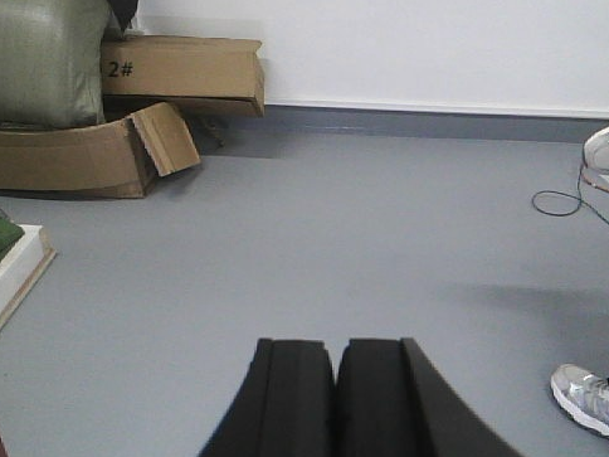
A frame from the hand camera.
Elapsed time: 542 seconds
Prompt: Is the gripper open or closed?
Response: Closed, or nearly so

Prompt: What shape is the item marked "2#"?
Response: It is a rectangular box.

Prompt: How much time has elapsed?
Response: 542 seconds have elapsed.

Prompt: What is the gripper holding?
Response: The gripper isn't holding anything.

Prompt: The spot at (15,38): more than 4 feet from the lens or not? True or false?
Response: true

Prompt: Need depth of pixel (452,129) from the camera. (in feet) Number only.
Response: 7.7

